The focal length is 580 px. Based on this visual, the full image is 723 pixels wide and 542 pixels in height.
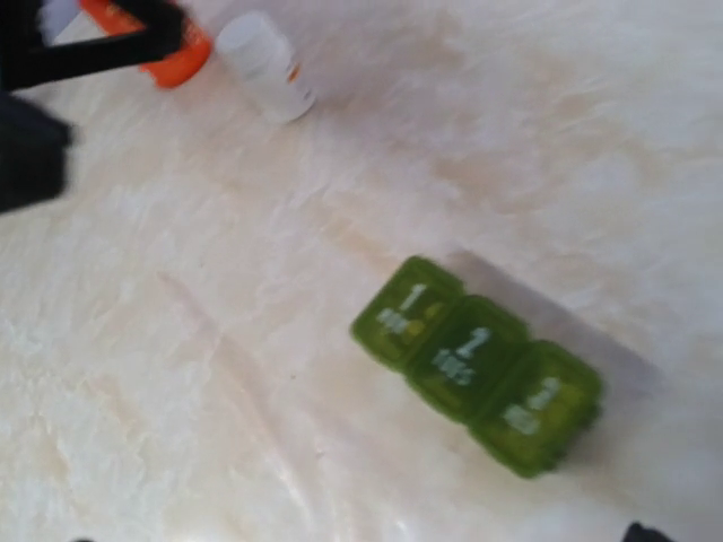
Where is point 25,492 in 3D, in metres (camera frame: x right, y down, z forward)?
(-0.182, 0.122, 0.279)

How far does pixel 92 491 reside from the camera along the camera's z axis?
26.1cm

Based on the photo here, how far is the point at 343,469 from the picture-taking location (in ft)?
0.709

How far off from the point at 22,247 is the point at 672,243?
0.409 meters

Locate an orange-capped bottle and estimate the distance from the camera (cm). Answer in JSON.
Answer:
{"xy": [181, 70], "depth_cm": 37.9}

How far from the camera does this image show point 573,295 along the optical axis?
20.9 cm

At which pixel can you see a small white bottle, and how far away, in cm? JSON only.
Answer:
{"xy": [266, 68], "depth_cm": 28.6}

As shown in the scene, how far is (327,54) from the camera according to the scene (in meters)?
0.334

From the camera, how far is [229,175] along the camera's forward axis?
12.61 inches

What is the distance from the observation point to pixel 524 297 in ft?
0.711

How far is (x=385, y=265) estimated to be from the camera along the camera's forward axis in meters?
0.249

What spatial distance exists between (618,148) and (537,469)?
0.139 meters

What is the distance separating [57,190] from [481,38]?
9.63 inches

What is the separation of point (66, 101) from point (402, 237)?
37.4cm

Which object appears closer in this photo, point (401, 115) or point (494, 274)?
point (494, 274)

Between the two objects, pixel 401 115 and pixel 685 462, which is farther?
pixel 401 115

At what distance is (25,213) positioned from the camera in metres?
0.407

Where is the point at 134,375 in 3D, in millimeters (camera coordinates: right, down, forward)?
(-113, 53, 283)
